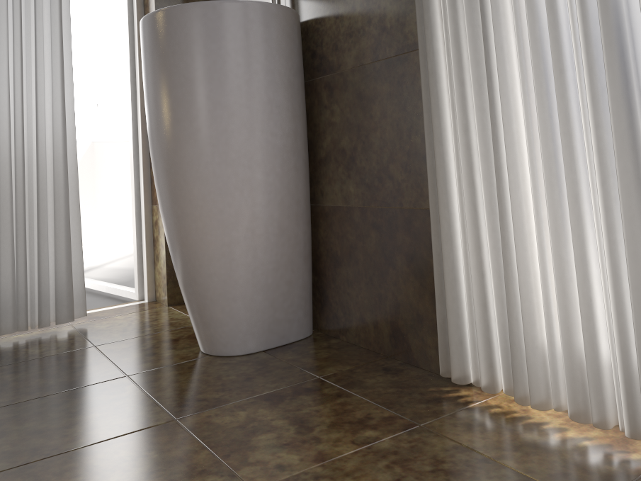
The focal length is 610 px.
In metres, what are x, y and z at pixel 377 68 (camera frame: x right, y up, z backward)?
(0.14, 0.42, -1.46)

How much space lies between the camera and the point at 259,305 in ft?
5.41

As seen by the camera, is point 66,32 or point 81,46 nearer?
point 66,32

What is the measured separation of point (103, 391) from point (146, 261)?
96 centimetres

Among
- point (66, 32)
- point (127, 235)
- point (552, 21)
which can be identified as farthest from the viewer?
point (127, 235)

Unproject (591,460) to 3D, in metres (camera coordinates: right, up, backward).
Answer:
(0.41, -0.32, -1.04)

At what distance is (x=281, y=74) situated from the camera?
1544mm

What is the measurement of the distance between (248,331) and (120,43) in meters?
1.44

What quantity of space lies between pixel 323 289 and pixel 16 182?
1.04m

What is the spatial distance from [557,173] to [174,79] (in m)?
0.93

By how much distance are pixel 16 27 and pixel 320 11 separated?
1042 millimetres

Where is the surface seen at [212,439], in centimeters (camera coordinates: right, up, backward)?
(-19, -34, -121)

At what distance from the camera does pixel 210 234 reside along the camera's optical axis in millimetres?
1560

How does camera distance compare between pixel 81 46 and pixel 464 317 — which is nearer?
pixel 464 317

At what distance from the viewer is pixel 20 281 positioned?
6.53 ft

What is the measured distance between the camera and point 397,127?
4.69 feet

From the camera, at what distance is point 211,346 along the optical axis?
5.52 feet

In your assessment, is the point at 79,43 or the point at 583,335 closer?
the point at 583,335

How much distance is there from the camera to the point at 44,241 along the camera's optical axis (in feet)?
6.62

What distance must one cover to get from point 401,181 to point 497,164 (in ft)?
1.13

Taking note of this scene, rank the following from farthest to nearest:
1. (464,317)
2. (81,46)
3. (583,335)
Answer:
(81,46)
(464,317)
(583,335)

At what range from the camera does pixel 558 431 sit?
3.75 feet

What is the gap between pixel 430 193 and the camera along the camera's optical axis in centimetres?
130
